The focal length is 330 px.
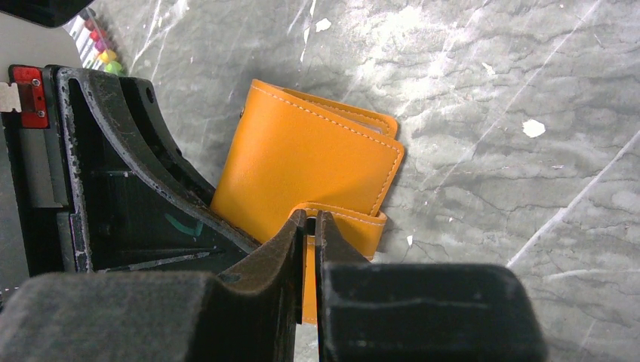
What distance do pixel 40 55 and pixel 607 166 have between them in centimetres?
21.7

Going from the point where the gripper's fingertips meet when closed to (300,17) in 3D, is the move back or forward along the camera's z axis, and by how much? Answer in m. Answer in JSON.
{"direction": "forward", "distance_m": 0.031}

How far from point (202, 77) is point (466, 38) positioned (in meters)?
0.166

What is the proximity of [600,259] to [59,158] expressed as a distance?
0.200 metres

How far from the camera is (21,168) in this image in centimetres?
11.4

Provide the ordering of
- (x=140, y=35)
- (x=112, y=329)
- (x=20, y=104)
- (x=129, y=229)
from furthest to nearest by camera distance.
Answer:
(x=140, y=35) → (x=129, y=229) → (x=20, y=104) → (x=112, y=329)

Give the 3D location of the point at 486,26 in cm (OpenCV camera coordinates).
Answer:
(6.6, -6.3, 13.4)

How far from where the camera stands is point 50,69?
11.1 cm

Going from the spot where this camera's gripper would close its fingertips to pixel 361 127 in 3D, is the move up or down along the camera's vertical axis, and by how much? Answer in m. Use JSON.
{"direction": "up", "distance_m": 0.041}

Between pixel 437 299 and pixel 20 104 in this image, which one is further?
pixel 20 104

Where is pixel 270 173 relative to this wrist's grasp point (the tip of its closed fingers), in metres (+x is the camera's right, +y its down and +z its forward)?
(-0.019, -0.022, 0.000)

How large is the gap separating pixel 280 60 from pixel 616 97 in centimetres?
15.3

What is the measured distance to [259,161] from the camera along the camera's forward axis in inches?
5.85

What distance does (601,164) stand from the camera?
117 millimetres

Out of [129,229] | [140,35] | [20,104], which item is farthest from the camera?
[140,35]

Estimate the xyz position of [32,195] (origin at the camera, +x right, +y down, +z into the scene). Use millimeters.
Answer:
(-107, 6, 118)

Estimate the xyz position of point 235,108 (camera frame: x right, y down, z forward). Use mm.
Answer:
(-57, -45, 206)

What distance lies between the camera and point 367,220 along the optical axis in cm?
14.8

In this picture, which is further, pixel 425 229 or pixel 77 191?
pixel 425 229

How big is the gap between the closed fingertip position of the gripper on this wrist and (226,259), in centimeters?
4.5

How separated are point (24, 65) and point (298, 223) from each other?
10.9 centimetres

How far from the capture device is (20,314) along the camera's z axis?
0.103ft

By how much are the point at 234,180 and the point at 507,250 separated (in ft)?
0.399

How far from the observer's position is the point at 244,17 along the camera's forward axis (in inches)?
7.90

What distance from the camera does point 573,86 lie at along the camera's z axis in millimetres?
120

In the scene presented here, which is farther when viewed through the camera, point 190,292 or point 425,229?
point 425,229

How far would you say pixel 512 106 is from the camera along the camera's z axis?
0.426ft
